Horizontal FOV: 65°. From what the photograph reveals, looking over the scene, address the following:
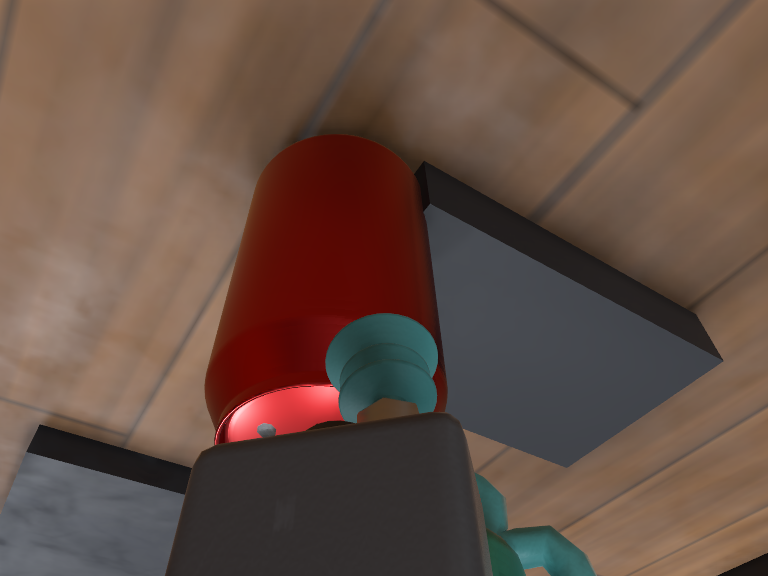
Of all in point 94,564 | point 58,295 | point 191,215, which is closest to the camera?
point 191,215

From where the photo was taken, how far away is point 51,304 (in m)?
0.277

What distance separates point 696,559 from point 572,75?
424 mm

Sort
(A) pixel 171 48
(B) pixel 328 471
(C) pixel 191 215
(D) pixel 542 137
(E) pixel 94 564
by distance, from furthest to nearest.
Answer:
(E) pixel 94 564 → (C) pixel 191 215 → (D) pixel 542 137 → (A) pixel 171 48 → (B) pixel 328 471

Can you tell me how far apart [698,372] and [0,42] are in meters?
0.305

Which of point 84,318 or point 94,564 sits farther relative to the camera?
point 94,564

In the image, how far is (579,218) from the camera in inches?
9.88

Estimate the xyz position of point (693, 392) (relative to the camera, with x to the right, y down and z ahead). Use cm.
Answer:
(17.0, 5.8, 33.0)

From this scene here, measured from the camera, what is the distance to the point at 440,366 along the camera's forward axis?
0.512 feet

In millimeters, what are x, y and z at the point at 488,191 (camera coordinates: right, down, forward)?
(42, -39, 241)

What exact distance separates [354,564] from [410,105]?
7.33 inches

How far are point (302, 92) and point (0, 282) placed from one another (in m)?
0.167

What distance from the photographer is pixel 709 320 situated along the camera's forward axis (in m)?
0.293

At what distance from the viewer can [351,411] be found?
0.120 meters

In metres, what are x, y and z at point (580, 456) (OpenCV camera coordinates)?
(0.103, 0.089, 0.315)

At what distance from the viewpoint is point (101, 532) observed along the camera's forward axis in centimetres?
38.4

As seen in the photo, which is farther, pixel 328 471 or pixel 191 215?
pixel 191 215

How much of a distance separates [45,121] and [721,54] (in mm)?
241

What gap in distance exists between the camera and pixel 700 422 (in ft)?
1.142

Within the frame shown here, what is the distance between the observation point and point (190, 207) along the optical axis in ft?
0.799

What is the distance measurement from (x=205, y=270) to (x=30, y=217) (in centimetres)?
7.2

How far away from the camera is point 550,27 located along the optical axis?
0.199m

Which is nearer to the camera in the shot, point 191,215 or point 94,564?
point 191,215
